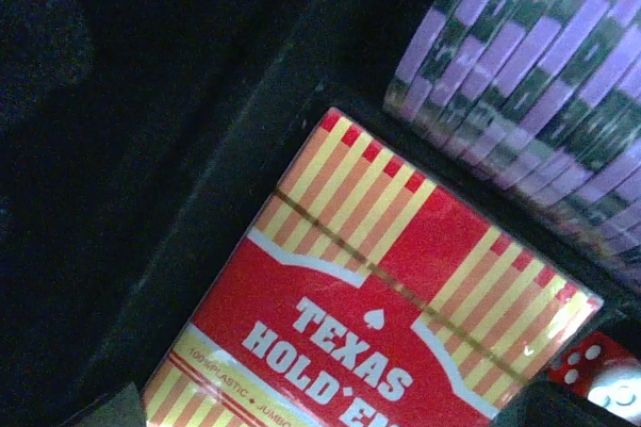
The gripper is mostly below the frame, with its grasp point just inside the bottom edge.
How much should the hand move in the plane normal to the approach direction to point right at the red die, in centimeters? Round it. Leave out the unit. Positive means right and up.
[6, 1]
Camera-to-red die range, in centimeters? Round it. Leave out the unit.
9
